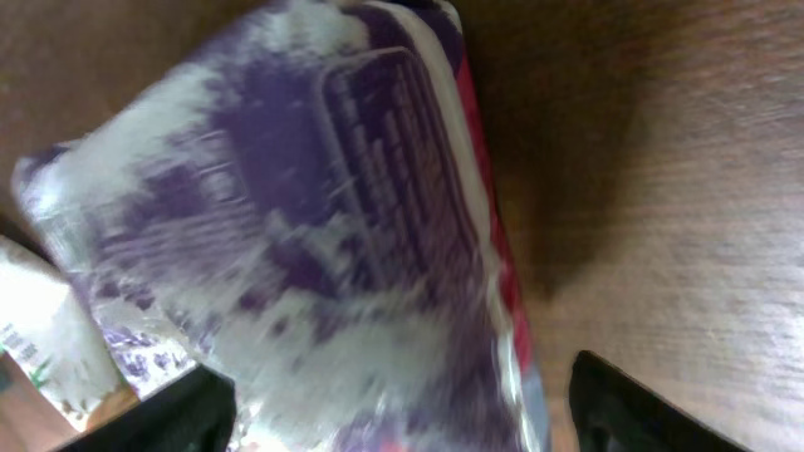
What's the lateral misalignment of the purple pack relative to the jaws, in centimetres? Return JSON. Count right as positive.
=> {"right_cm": -2.3}
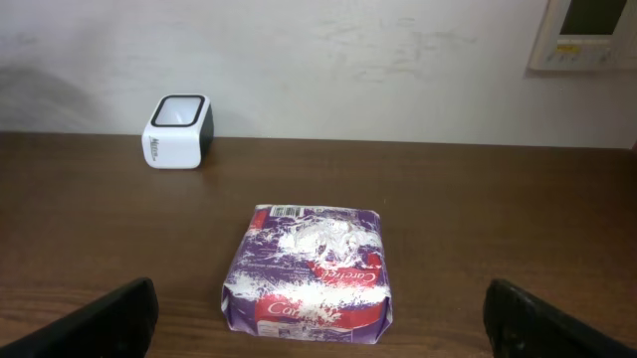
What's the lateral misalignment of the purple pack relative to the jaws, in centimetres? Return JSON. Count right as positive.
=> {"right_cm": -0.8}
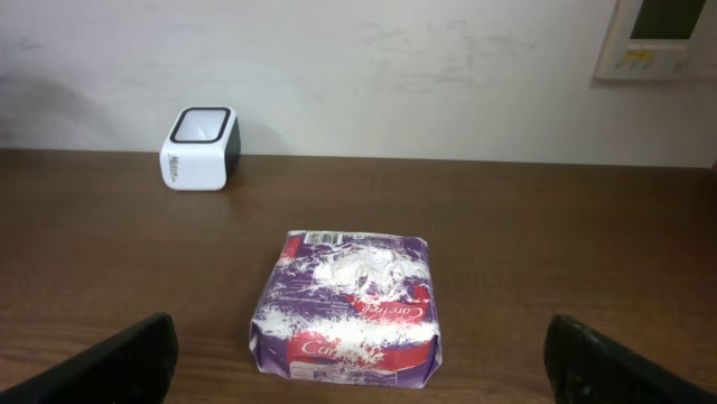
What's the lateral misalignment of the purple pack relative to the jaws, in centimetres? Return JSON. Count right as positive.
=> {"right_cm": -0.8}
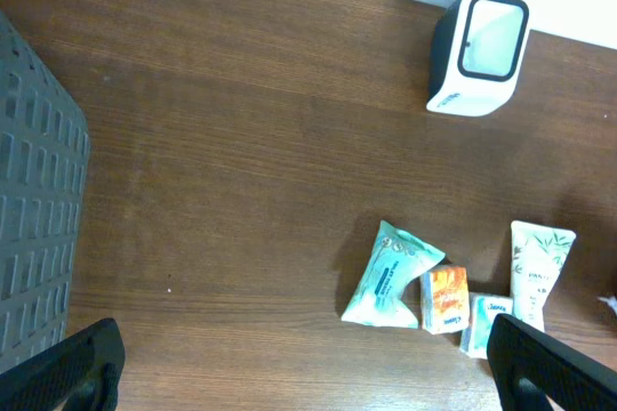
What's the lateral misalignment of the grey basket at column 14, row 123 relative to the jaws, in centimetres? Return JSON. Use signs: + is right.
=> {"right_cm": -17.6}
